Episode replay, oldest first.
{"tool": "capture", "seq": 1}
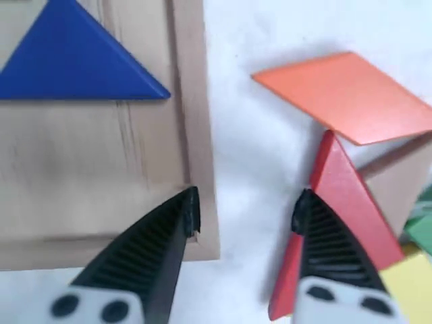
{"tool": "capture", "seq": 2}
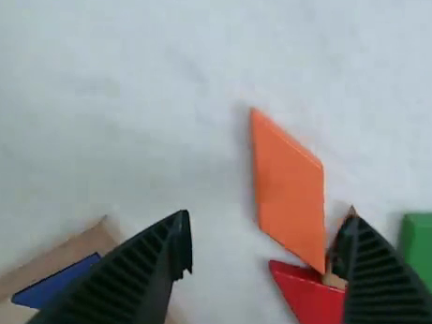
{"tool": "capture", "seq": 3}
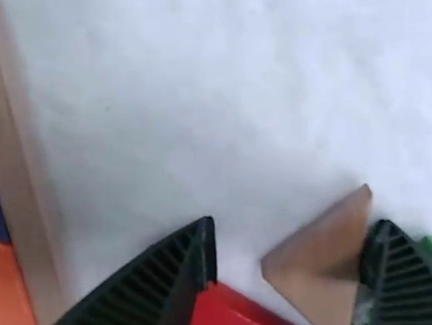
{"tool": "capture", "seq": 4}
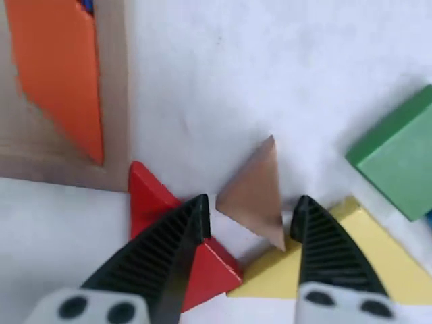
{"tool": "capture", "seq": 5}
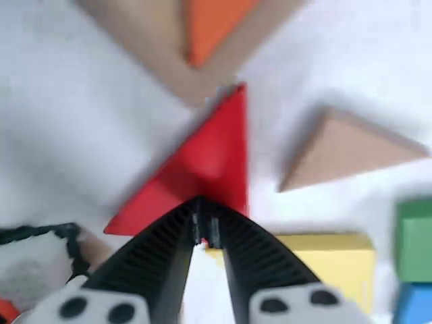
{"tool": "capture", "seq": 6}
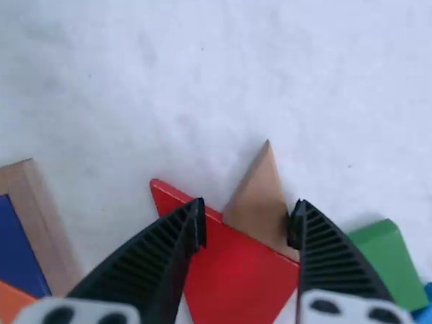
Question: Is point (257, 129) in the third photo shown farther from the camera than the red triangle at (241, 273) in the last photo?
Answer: nope

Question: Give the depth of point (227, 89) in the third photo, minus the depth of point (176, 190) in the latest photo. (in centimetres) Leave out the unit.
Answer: -2

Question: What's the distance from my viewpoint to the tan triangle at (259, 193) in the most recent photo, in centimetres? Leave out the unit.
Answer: 12

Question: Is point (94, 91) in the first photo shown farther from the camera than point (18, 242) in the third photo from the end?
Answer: nope

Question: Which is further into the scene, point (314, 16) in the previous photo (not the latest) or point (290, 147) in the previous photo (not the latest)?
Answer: point (290, 147) in the previous photo (not the latest)

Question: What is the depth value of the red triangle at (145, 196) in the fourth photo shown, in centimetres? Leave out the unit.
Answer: 12

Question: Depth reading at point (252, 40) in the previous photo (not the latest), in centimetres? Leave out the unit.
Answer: 9

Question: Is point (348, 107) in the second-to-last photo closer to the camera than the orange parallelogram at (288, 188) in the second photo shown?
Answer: yep

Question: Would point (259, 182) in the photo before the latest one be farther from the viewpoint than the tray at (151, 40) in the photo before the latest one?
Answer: yep

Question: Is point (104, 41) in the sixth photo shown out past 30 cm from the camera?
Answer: nope

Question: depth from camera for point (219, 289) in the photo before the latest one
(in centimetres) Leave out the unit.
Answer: 16

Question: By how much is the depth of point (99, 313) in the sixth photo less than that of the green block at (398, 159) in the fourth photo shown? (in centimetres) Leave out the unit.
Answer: 3

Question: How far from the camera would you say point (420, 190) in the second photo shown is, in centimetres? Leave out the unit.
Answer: 16

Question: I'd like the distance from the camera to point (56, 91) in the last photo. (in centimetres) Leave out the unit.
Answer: 12

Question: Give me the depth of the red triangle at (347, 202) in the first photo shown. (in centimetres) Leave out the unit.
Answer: 13

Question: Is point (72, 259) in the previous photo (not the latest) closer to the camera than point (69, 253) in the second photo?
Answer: yep

